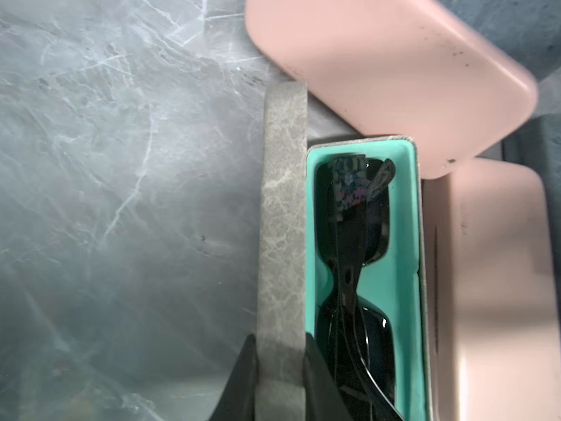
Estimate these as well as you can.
farther object (point (169,334) | point (216,135)): point (216,135)
point (524,291) camera depth: 14.0 cm
depth at point (299,255): 8.0 cm
distance point (213,351) to point (216,135): 13.6 cm
Euclidean distance point (524,291) to point (299,255): 15.6 cm
